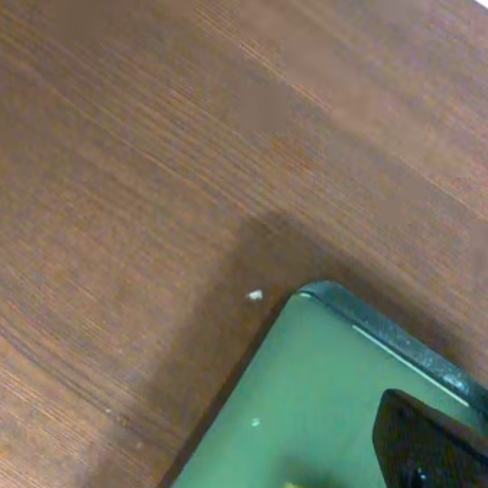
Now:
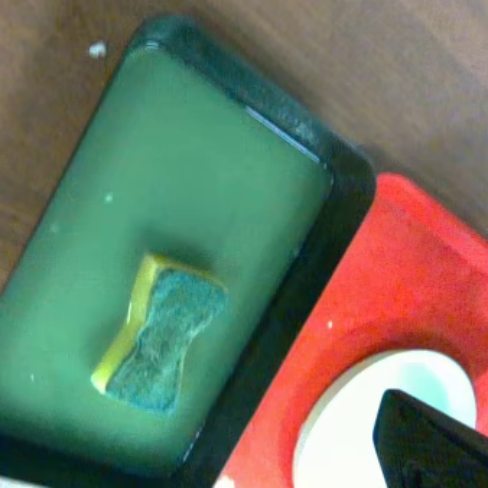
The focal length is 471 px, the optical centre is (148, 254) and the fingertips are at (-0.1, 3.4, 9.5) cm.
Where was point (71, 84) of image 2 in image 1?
[231, 321]
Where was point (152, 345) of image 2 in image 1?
out of view
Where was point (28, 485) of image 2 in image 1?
out of view
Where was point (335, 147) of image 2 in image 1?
out of view
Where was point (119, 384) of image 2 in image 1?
out of view
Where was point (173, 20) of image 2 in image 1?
[326, 283]
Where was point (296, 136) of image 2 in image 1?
[445, 383]
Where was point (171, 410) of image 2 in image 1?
out of view
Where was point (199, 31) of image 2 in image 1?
[348, 292]
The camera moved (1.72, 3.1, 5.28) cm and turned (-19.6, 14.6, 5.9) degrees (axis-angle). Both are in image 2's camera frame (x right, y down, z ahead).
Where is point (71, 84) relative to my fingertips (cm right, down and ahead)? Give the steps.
In image 1: (231, 321)
Lens distortion: small
With the camera's turn undone = (231, 321) rotated by (19.6, -14.6, -5.9) degrees = (107, 155)
Disparity in y = 155 - 84 = 71 px
Pixels from centre = 155 - 254 = -99 px
Depth = (focal length * move down - pixels from centre * move ahead) / disparity = (471 * 3.1 - (-99) * 5.28) / 71 = (1460.1 - (-522.72)) / 71 = 1982.82 / 71 = 27.9 cm
Right of the camera = (x - centre x) * depth / focal length = (71 - 148) * 27.9 / 471 = -4.6 cm
Down from the camera = (y - centre y) * depth / focal length = (84 - 254) * 27.9 / 471 = -10.1 cm
From the fingertips = (right, down, depth) - fingertips = (-4.6, -10.1, 27.9) - (-0.1, 3.4, 9.5) = (-4.5, -13.5, 18.4) cm
If I closed now, would that point be between the fingertips? no
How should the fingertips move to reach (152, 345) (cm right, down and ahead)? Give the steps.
In image 1: out of view, so can't triangulate
Estimated depth: about 29.4 cm
Right of the camera = (x - centre x) * depth / focal length = (152 - 148) * 29.4 / 471 = 0.2 cm
Down from the camera = (y - centre y) * depth / focal length = (345 - 254) * 29.4 / 471 = 5.7 cm
From the fingertips = (right, down, depth) - fingertips = (0.2, 5.7, 29.4) - (-0.1, 3.4, 9.5) = (0.3, 2.3, 19.9) cm
If I closed now, would that point be between the fingertips? no
